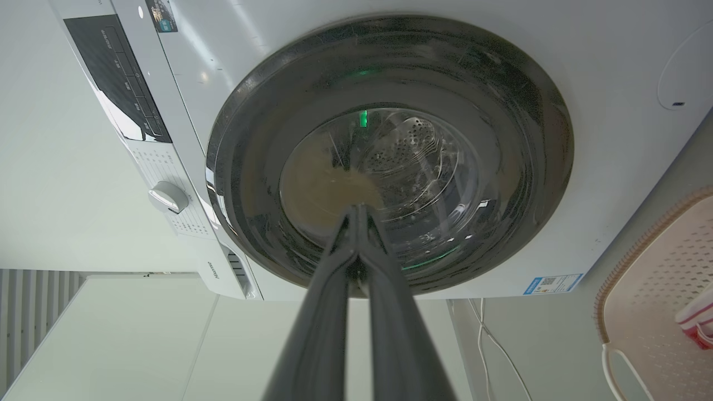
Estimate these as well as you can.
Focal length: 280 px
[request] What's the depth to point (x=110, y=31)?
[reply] About 31.9 cm.
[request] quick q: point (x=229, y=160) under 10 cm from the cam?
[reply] No.
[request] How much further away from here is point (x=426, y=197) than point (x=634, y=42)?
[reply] About 17.2 cm.
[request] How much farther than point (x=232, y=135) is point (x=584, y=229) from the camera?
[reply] About 16.1 cm.
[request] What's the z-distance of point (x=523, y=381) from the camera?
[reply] About 85.6 cm.
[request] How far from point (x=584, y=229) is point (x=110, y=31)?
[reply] About 77.4 cm.
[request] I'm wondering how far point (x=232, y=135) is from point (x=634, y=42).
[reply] About 48.6 cm.
